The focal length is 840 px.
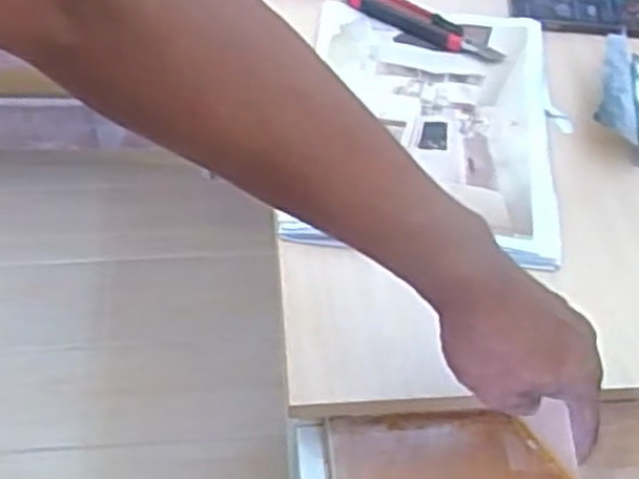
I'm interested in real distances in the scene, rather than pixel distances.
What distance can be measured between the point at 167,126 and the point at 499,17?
1.749 feet

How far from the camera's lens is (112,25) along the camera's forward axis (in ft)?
1.05

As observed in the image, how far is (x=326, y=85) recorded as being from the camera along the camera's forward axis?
37.6cm

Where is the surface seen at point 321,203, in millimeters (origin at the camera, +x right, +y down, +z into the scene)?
(1, -17, 396)

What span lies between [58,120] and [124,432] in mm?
617

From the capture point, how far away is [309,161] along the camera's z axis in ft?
1.23

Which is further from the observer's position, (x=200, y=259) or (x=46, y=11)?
(x=200, y=259)

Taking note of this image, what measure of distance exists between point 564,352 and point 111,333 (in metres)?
1.23

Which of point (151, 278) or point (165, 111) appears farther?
point (151, 278)

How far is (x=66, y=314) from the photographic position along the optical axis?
157.2 centimetres

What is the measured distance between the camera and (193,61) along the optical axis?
334 mm

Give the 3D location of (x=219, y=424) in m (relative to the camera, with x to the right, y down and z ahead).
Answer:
(-0.174, 0.322, 1.447)

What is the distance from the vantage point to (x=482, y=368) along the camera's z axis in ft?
1.45

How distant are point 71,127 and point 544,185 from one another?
117.1 centimetres

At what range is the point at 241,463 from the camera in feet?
4.59

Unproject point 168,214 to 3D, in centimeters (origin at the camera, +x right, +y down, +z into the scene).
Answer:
(-31.2, -5.1, 172.3)

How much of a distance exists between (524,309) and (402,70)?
1.249 ft

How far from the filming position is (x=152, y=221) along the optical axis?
67.41 inches

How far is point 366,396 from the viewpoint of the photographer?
0.57 meters

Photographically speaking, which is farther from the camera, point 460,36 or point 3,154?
point 3,154

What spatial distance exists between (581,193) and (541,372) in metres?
0.28

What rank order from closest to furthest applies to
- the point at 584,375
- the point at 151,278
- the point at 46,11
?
1. the point at 46,11
2. the point at 584,375
3. the point at 151,278

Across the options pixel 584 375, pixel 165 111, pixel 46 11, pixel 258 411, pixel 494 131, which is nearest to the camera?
pixel 46 11
